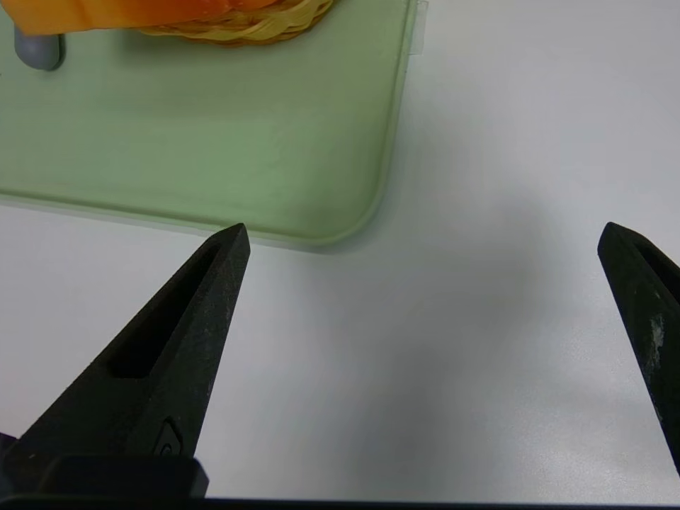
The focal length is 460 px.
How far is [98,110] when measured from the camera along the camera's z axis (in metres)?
0.305

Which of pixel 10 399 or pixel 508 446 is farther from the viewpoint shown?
pixel 10 399

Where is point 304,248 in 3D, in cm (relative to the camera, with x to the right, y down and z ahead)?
(-1.8, -0.3, 24.7)

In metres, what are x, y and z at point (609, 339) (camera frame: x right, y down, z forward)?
(0.120, 0.038, 0.193)

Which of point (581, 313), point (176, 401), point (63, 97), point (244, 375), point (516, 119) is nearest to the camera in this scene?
point (176, 401)

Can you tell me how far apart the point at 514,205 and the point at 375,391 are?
0.113m

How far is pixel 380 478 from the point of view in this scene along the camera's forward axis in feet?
0.719

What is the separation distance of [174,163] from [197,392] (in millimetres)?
218

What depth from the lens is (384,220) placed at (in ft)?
0.770

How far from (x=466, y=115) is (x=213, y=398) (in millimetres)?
200

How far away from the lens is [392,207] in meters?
0.234

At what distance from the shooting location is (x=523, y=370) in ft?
0.667

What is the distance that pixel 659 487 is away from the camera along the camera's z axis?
17.9 centimetres

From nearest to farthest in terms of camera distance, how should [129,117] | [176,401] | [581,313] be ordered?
[176,401] < [581,313] < [129,117]

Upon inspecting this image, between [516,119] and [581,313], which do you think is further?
[516,119]

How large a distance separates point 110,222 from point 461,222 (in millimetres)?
211

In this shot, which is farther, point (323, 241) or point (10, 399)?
point (10, 399)

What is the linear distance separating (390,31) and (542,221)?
12.9 centimetres

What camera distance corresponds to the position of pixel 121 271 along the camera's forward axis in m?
0.286

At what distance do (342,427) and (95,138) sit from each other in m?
0.233

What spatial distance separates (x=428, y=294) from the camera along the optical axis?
22.2 centimetres

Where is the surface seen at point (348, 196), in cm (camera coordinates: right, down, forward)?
(0.5, -3.0, 24.2)

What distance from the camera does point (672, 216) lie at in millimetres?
190
